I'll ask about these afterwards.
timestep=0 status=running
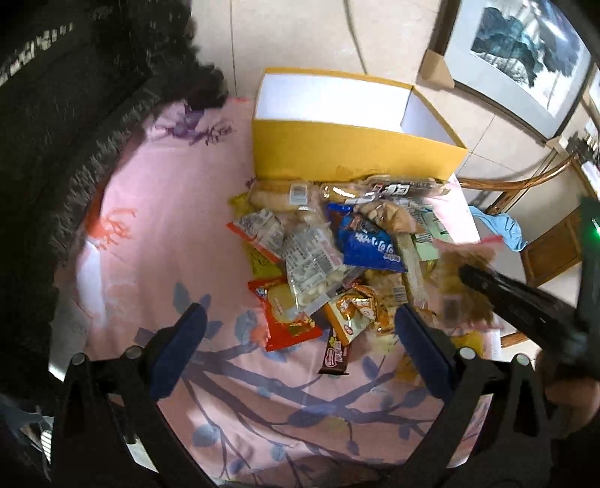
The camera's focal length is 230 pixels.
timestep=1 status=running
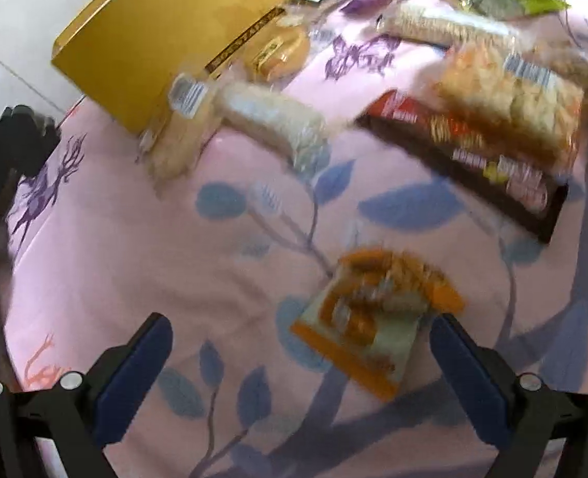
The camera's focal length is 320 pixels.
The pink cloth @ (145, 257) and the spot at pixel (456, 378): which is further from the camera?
the pink cloth @ (145, 257)

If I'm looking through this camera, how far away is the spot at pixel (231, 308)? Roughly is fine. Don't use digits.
seventeen centimetres

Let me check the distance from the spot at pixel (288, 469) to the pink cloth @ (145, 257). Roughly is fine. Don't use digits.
seventeen centimetres

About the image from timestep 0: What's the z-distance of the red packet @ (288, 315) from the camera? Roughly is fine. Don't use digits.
twenty-three centimetres

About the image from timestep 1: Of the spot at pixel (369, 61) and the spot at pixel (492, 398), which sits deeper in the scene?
the spot at pixel (369, 61)

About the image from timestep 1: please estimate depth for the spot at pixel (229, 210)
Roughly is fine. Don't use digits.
nineteen centimetres

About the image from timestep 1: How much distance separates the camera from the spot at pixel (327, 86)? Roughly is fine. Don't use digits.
twenty centimetres

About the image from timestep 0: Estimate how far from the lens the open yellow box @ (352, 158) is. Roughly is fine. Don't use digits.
thirty centimetres

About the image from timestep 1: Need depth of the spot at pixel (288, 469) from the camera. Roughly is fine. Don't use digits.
thirteen centimetres

